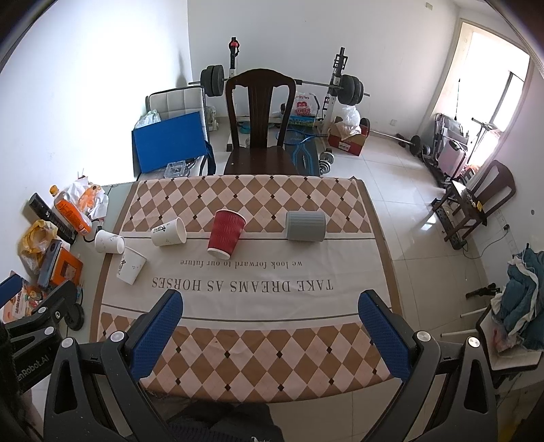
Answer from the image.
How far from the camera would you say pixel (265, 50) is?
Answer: About 1.509 m.
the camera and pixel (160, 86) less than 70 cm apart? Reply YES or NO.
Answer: NO.
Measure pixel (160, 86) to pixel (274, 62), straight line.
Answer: My estimate is 1.157 m.
